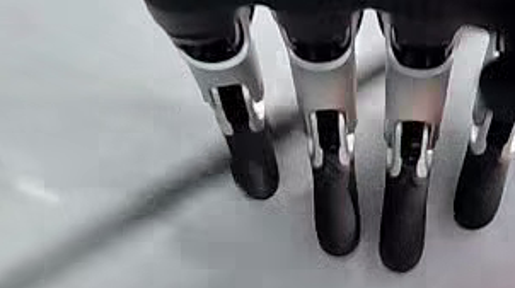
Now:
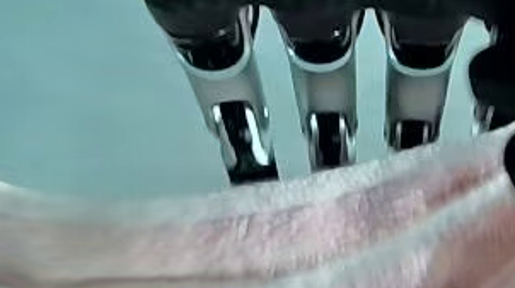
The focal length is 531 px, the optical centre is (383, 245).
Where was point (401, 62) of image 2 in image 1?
on the gripper
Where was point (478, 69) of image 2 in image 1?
on the gripper
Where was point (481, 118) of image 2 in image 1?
on the gripper
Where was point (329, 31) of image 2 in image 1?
on the gripper
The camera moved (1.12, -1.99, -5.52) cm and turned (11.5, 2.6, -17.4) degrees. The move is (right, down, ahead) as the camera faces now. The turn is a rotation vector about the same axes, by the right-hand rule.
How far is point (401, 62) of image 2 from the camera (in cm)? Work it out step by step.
In image 1: it moves with the camera, so can't triangulate
Depth by eye ≈ 13.6 cm
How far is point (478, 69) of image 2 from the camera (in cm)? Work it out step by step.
In image 1: it moves with the camera, so can't triangulate
Depth by eye ≈ 6.7 cm
